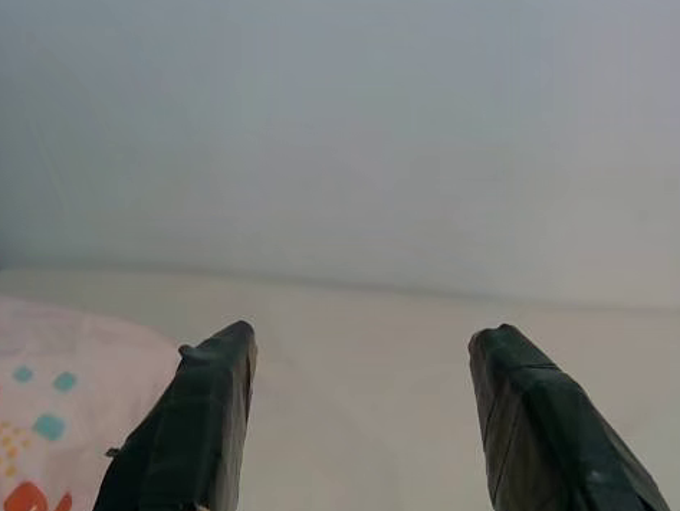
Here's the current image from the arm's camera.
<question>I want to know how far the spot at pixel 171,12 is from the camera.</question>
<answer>83.4 centimetres</answer>
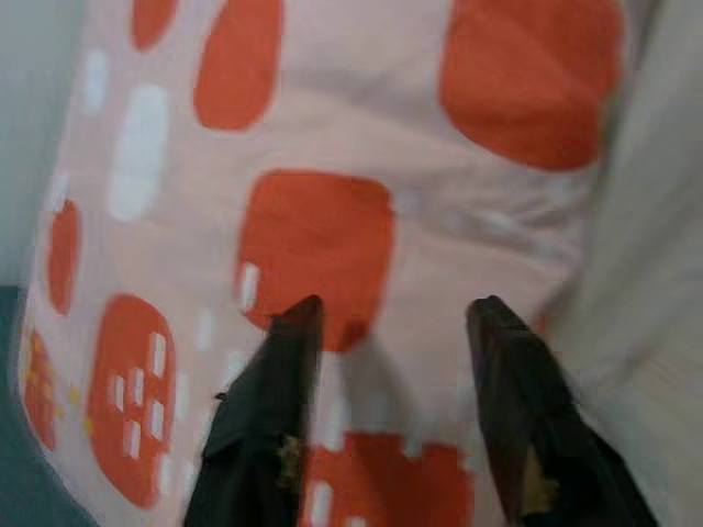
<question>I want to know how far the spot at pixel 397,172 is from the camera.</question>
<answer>12.7 centimetres</answer>
